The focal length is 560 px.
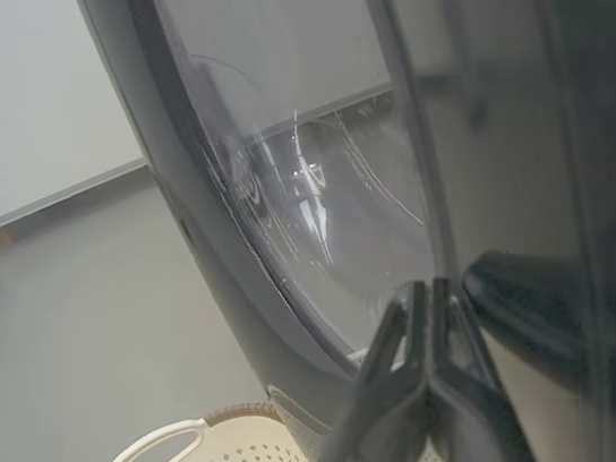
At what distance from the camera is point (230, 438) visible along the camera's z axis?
0.571m

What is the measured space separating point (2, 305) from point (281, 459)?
723 millimetres

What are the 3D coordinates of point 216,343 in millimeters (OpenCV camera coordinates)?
(-129, 165, 873)

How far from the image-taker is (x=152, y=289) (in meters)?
1.033

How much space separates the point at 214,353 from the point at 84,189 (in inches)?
25.07

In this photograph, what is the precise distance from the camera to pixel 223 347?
86.6 centimetres

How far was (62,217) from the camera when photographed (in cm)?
134.0

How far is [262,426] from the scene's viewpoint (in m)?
0.560

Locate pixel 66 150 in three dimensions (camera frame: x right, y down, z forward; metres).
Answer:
(-0.486, -0.168, 1.280)

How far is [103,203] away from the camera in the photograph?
135.8 cm

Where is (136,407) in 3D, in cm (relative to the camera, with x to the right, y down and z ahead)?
(-22.1, 23.3, 80.8)

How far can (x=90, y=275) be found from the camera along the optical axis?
3.643 feet

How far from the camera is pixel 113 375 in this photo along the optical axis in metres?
0.871

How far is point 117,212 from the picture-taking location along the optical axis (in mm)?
1304
